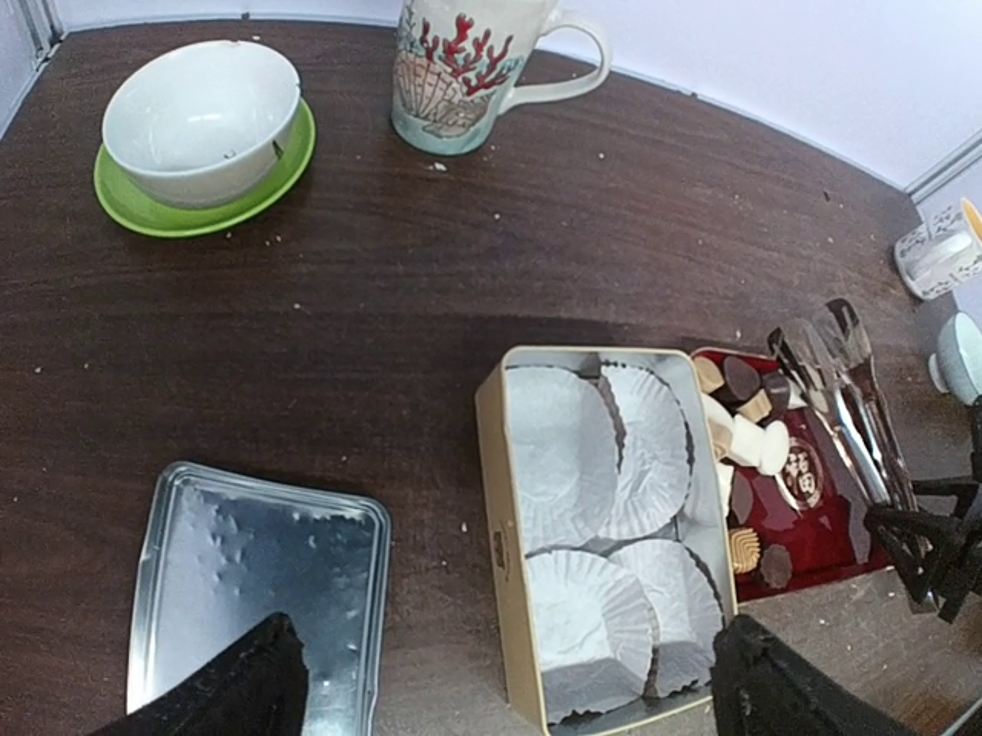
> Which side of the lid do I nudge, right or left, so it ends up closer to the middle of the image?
left
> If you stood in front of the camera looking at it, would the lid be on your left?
no
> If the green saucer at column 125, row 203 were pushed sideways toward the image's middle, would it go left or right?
right
